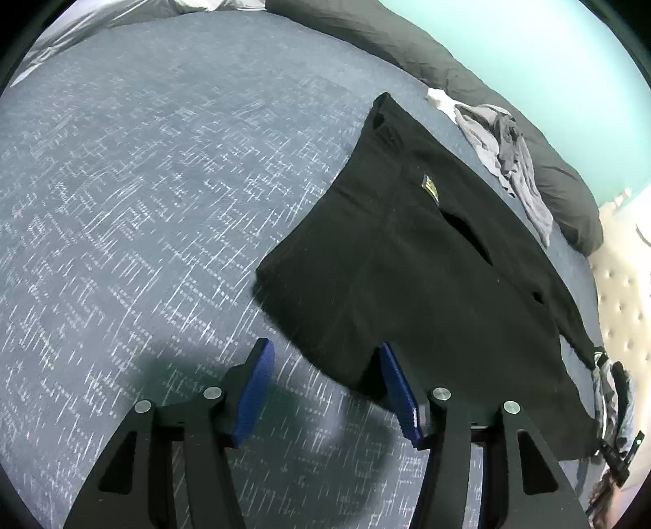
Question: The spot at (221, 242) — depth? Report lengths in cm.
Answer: The spot at (221, 242) sits about 12.9cm away.

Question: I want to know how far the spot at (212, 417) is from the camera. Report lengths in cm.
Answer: Depth: 6.1cm.

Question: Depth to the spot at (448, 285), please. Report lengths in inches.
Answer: 7.0in or so.

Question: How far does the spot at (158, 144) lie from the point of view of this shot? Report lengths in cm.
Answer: The camera is 13.2cm from the spot at (158, 144).

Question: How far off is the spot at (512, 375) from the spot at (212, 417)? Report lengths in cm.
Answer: About 24.7cm, straight-line.

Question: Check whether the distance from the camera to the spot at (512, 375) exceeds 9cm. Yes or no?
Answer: Yes

